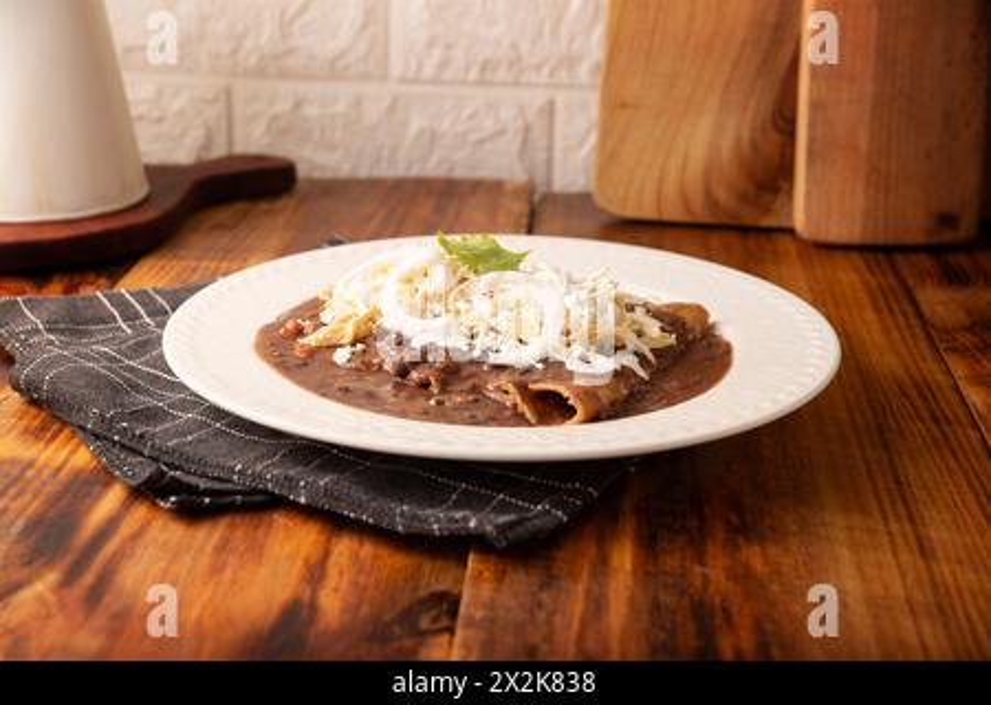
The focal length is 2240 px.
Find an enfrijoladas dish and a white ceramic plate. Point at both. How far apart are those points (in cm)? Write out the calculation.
Enfrijoladas dish: at (494, 342), depth ≈ 89.0 cm
White ceramic plate: at (727, 408), depth ≈ 84.1 cm
Gap in the image plane ≈ 9.1 cm
Depth gap = 89.0 - 84.1 = 4.9 cm
Straight-line distance = √(gap in the image plane² + depth gap²) = √(9.1² + 4.9²) = 10.3 cm
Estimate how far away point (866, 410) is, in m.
0.940
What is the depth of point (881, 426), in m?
0.923
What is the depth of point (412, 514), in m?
0.805
